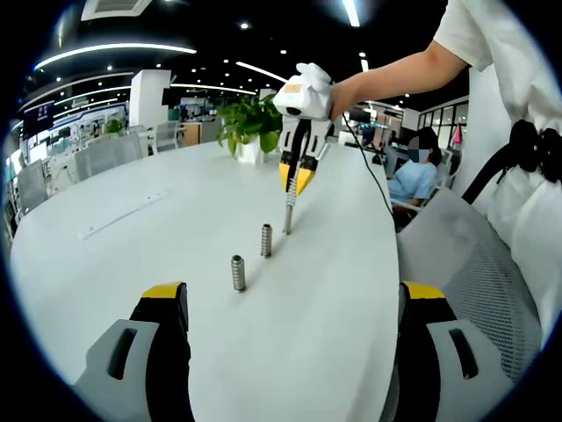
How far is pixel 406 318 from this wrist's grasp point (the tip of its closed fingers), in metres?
0.074

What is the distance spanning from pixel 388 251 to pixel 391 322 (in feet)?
0.554

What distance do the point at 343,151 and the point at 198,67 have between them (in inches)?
224.10

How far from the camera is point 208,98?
17.554ft

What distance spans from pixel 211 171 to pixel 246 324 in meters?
0.569

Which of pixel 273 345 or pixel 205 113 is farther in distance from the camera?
pixel 205 113

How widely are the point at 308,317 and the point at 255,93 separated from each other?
23.195 ft

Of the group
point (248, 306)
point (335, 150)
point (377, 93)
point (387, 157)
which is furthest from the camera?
point (387, 157)

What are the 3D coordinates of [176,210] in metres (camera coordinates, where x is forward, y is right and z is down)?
(0.375, -0.259, 0.010)

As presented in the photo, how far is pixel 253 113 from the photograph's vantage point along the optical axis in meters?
0.636

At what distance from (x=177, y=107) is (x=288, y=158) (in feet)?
13.401

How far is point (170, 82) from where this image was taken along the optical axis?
4.075 meters

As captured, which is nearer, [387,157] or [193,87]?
[387,157]

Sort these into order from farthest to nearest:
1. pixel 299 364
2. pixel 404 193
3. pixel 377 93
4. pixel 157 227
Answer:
pixel 404 193
pixel 157 227
pixel 377 93
pixel 299 364

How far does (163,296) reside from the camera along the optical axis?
0.237 feet

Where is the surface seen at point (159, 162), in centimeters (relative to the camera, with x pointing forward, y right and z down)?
(71.7, -62.1, -21.1)

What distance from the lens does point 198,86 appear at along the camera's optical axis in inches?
190.44

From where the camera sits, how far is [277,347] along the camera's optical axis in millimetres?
159

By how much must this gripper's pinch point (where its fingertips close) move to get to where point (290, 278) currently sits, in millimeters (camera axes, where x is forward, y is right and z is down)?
(141, -2, 46)

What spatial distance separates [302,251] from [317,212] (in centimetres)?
15.2

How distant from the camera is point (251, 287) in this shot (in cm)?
23.2

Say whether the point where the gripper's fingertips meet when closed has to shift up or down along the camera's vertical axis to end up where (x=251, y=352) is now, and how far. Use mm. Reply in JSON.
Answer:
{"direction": "down", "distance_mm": 96}

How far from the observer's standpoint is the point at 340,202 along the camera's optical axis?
20.02 inches

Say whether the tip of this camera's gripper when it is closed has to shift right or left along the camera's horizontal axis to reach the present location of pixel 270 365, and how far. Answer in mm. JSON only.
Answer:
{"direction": "left", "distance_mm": 23}

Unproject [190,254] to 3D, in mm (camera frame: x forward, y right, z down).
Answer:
(267, -162, 79)

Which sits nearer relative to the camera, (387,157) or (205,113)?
(387,157)

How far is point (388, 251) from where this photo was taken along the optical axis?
12.91 inches
